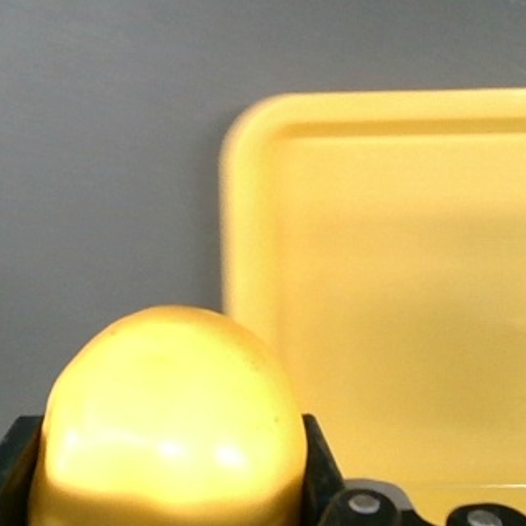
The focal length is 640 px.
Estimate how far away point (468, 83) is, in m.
0.344
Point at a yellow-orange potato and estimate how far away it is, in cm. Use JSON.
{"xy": [171, 414], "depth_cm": 13.5}
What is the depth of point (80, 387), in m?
0.144
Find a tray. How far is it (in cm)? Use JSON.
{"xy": [503, 290], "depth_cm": 36.0}
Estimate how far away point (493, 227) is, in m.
0.353
